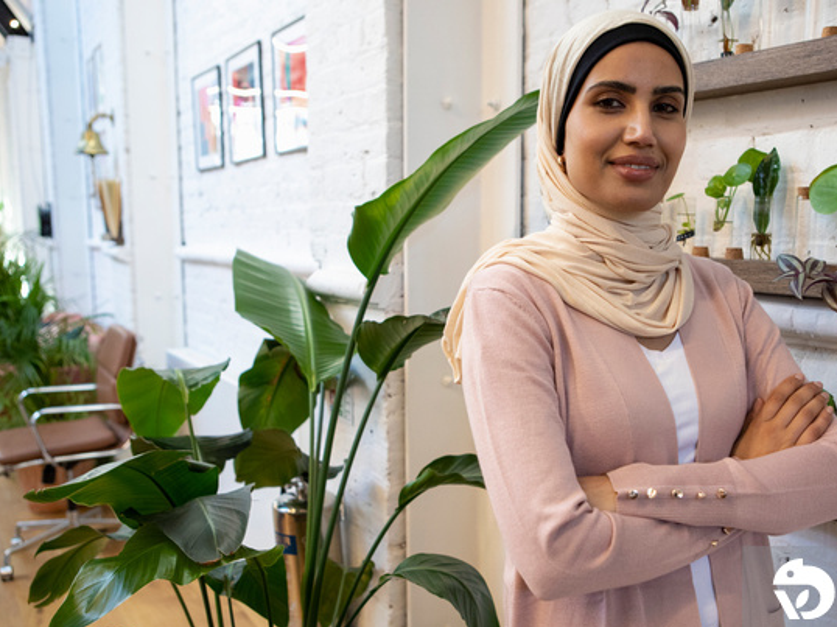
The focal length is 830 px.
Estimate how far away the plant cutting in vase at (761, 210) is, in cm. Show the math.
Edge pixels: (758, 150), (765, 259)
Actual size ≈ 20.4 cm
Size in pixels = √((765 − 758)² + (259 − 150)²) = 109 px
Depth = focal length × actual size / size in pixels = 830 × 20.4 / 109 = 155.3 cm
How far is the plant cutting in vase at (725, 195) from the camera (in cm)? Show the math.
Edge pixels: (750, 164), (713, 229)
Actual size ≈ 14.4 cm
Size in pixels = √((750 − 713)² + (229 − 164)²) = 75 px
Depth = focal length × actual size / size in pixels = 830 × 14.4 / 75 = 159.4 cm
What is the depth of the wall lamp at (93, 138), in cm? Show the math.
Edge pixels: (98, 112), (91, 157)
Actual size ≈ 31.6 cm
Size in pixels = √((98 − 91)² + (157 − 112)²) = 46 px
Depth = focal length × actual size / size in pixels = 830 × 31.6 / 46 = 570.2 cm
